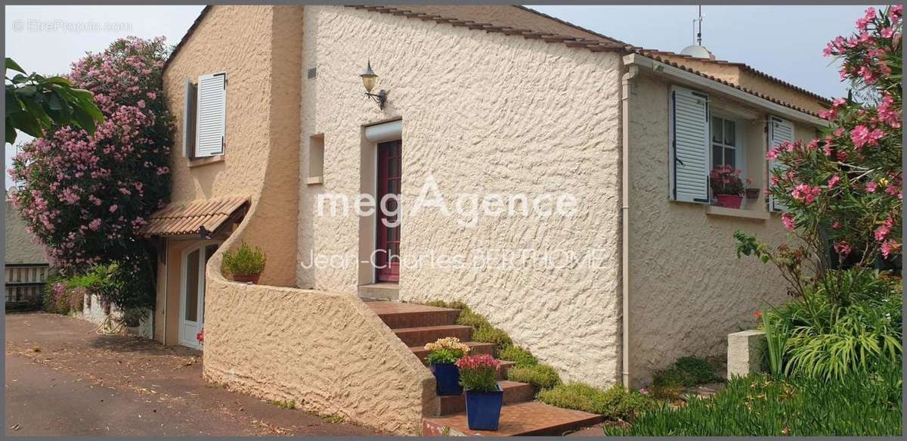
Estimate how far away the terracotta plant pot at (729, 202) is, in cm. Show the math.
Edge pixels: (715, 200), (742, 202)
True span ≈ 31.8 cm
Span in pixels = sqrt((742 - 715)^2 + (202 - 200)^2) = 27 px
Focal length ≈ 710 px
Distance = focal length * true span / span in pixels = 710 * 31.8 / 27 = 836.2 cm
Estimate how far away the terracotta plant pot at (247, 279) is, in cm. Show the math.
Edge pixels: (231, 278), (259, 278)
True span ≈ 38.9 cm
Span in pixels = 259 - 231 = 28 px
Distance = focal length * true span / span in pixels = 710 * 38.9 / 28 = 986.4 cm
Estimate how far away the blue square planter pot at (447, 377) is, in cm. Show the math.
Edge pixels: (447, 362), (447, 395)
True span ≈ 30.4 cm
Span in pixels = 395 - 362 = 33 px
Distance = focal length * true span / span in pixels = 710 * 30.4 / 33 = 654.1 cm
